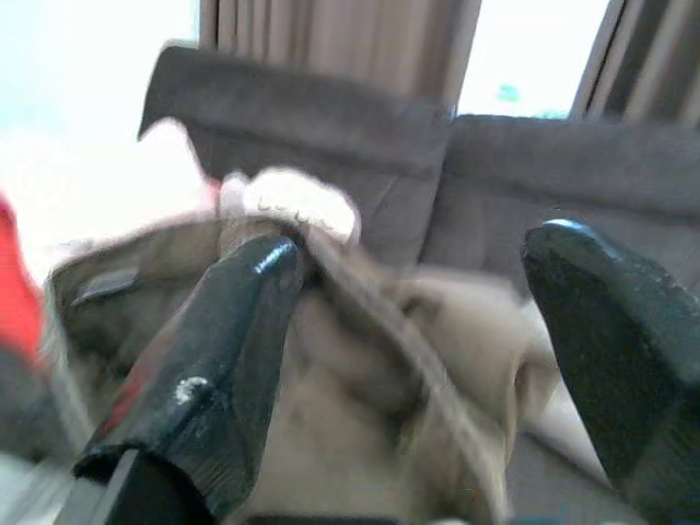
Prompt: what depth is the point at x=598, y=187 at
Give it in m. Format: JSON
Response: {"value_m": 0.98}

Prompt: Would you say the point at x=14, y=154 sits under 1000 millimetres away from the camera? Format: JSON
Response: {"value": true}

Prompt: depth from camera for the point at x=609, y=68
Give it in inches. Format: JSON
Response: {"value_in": 44}

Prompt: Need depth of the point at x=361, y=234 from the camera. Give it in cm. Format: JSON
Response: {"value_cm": 104}

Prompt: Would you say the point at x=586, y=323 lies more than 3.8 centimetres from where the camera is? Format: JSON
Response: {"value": true}

